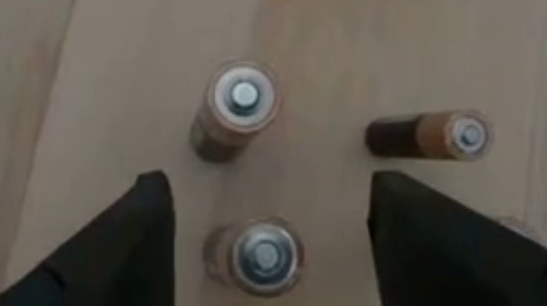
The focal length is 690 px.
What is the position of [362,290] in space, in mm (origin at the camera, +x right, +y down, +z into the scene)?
(21, 33, 174)

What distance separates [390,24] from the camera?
7.28 inches

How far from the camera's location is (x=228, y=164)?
173 mm

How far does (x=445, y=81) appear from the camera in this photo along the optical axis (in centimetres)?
18.5

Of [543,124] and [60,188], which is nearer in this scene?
[60,188]

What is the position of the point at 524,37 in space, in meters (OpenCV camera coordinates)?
(0.067, -0.032, 0.191)

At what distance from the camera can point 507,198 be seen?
0.18m

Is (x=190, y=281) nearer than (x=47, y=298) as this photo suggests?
No

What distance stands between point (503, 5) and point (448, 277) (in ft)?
0.43

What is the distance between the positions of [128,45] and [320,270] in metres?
0.07

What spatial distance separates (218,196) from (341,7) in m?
0.06

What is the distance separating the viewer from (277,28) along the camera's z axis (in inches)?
7.07

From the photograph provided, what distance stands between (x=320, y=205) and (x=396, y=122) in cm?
2.8

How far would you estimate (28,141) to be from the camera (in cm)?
16.5

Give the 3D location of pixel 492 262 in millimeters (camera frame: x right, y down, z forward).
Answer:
(23, 11, 77)

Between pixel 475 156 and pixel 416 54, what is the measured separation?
0.172ft

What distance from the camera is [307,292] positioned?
6.77 inches

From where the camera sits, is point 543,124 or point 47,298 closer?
point 47,298

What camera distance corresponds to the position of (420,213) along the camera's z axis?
3.58 inches

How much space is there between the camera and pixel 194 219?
170 mm

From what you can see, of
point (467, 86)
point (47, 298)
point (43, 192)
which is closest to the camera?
point (47, 298)

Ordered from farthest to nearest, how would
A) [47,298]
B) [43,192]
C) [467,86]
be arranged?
[467,86] > [43,192] > [47,298]

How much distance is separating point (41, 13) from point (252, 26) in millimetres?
55
